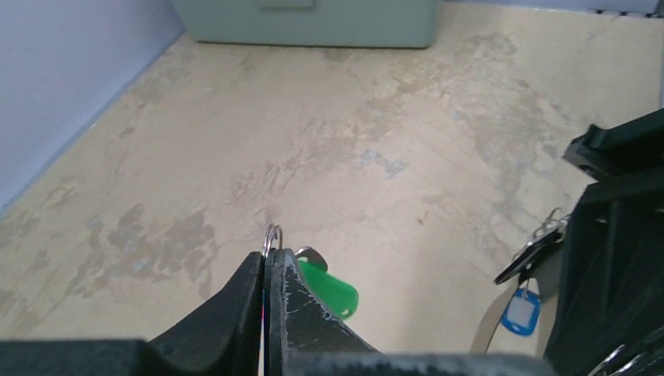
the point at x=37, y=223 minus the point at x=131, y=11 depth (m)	-0.169
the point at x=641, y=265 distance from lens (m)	0.169
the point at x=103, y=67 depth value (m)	0.694
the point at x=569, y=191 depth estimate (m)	0.481
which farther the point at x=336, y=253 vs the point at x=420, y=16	point at x=420, y=16
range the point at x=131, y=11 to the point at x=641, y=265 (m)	0.771
